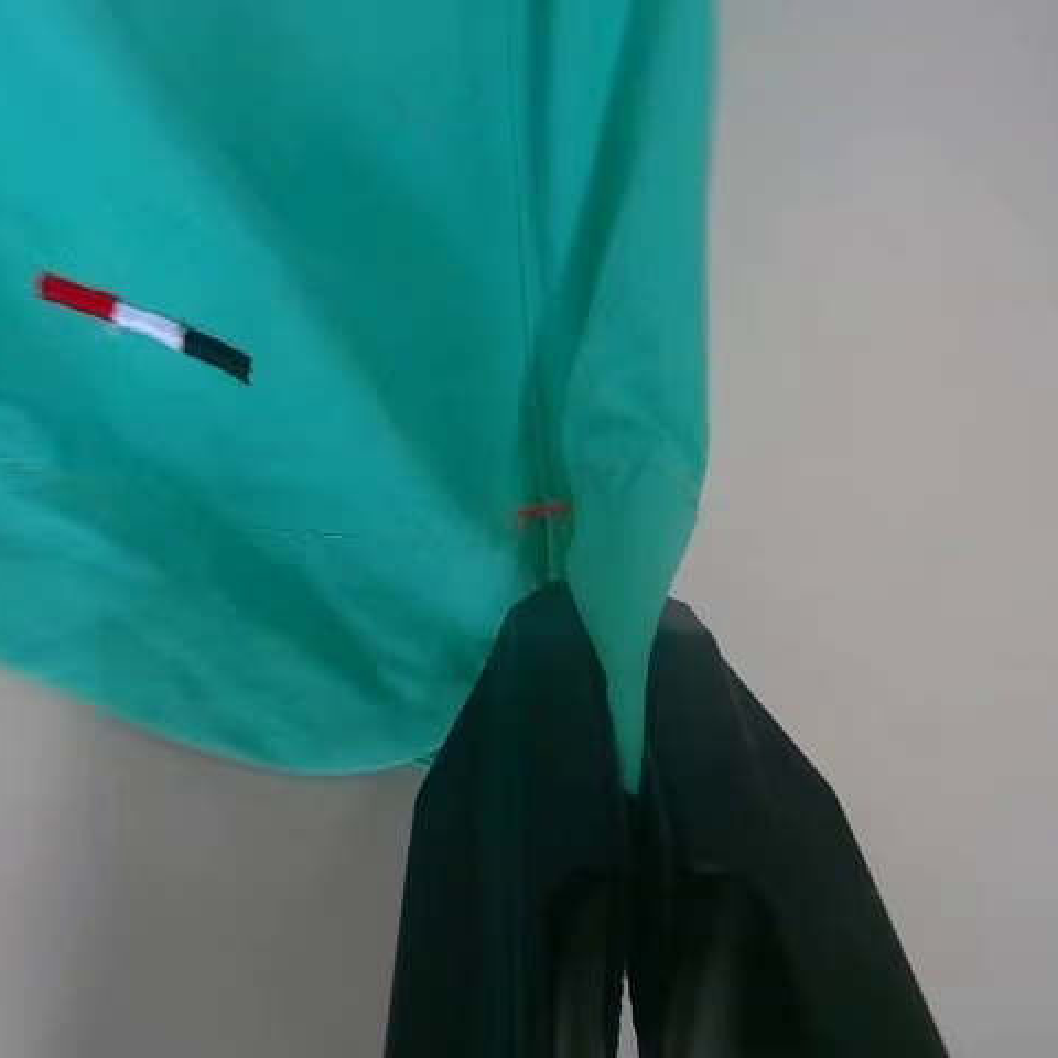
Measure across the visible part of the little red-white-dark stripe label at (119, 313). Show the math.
Actual span ~ 3.1 cm
Edges: (38, 280), (249, 368)
Span in pixels = sqrt((249 - 38)**2 + (368 - 280)**2) = 229 px
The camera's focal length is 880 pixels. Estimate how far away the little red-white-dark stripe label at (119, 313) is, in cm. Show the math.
Depth = focal length * actual span / span in pixels = 880 * 3.1 / 229 = 11.9 cm
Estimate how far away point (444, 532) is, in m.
0.109
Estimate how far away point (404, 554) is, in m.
0.109
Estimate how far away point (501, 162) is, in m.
0.121
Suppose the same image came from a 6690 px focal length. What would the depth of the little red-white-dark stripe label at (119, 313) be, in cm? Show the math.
Depth = focal length * actual span / span in pixels = 6690 * 3.1 / 229 = 90.6 cm
